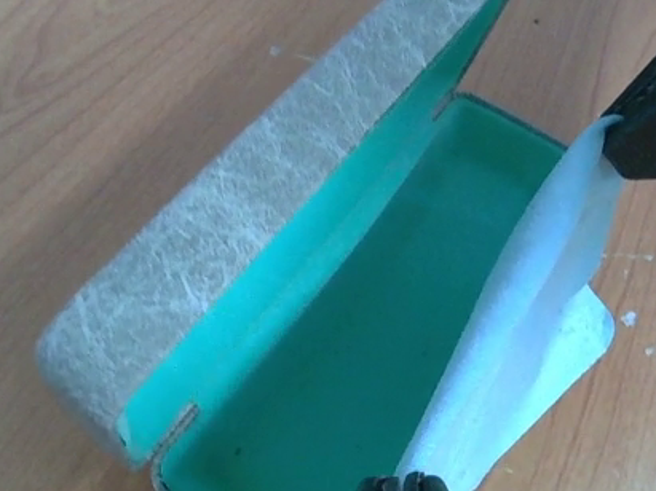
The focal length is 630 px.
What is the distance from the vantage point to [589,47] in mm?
266

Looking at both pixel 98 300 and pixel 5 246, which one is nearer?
pixel 98 300

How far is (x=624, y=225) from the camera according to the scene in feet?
0.712

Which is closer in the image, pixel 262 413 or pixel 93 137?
pixel 262 413

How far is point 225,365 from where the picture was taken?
16.5cm

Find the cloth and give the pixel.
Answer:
(532, 335)

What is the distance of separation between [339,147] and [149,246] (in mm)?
39

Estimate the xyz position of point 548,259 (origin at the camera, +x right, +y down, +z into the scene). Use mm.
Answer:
(54, 3, 148)

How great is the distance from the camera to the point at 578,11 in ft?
0.911

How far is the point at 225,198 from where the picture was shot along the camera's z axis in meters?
0.106

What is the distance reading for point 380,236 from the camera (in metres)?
0.203

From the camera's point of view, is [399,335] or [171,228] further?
[399,335]

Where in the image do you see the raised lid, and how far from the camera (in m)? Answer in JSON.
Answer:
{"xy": [284, 176], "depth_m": 0.111}

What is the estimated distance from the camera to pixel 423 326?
0.615 ft

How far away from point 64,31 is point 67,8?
1.2cm

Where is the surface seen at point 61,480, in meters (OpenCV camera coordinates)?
(-0.066, 0.059, 0.158)

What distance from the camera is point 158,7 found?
0.822 feet

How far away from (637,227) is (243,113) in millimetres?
147

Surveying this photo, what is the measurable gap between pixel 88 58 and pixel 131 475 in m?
0.149
